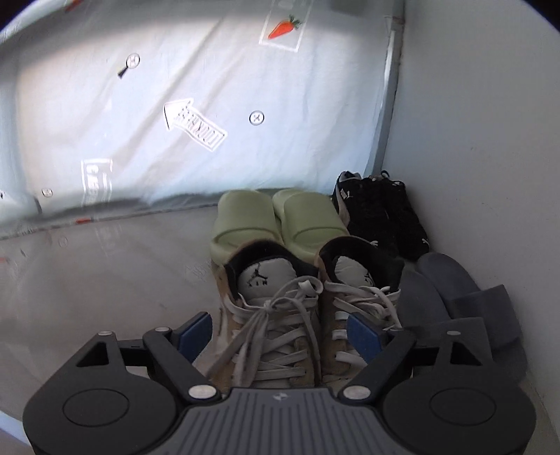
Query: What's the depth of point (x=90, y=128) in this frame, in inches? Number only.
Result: 15.1
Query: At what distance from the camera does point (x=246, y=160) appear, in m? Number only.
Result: 0.509
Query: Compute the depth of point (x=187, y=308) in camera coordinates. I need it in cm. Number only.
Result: 31.2
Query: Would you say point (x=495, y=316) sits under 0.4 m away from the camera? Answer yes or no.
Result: yes
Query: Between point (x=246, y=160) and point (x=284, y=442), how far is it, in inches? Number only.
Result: 20.7
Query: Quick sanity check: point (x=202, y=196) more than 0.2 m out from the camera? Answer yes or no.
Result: yes
